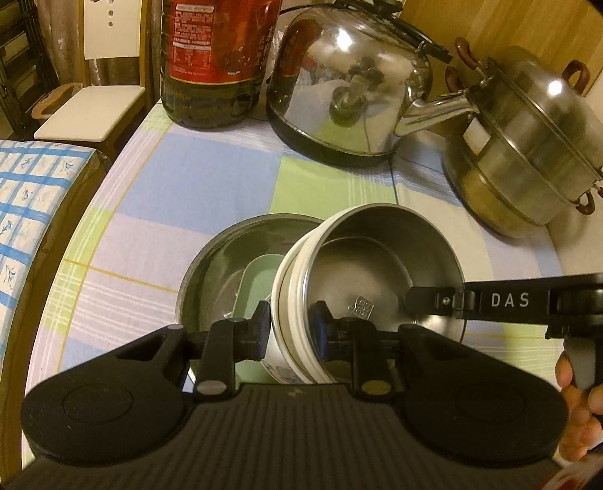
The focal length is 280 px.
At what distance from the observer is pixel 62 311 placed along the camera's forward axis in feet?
0.660

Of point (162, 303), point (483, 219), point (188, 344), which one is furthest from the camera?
point (483, 219)

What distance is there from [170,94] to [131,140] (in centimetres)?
8.5

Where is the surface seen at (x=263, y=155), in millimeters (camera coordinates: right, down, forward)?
(-43, -114, 371)

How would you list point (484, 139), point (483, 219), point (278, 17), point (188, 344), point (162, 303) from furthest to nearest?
point (483, 219), point (484, 139), point (278, 17), point (162, 303), point (188, 344)

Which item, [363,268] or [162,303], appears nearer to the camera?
[363,268]

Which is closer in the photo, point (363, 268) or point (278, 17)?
point (363, 268)

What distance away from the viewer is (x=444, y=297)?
14.6 cm

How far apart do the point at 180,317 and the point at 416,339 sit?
0.595ft

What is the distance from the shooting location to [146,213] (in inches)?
11.16

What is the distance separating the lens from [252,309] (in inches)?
10.10

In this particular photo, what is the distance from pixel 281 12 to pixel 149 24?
92.8 cm

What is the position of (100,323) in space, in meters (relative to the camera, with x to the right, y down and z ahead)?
(-0.183, 0.080, 0.210)

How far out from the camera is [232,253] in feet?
0.838

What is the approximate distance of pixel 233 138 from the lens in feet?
1.237

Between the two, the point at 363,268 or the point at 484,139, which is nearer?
the point at 363,268

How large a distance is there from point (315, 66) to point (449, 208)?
29.8cm

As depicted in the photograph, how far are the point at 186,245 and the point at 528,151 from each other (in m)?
0.457

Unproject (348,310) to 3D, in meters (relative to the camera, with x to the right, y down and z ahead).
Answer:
(0.034, 0.046, 0.173)

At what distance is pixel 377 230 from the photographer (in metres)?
0.177

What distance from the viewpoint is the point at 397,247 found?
7.14 inches

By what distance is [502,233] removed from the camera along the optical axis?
385mm

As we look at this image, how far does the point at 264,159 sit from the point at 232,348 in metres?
0.322
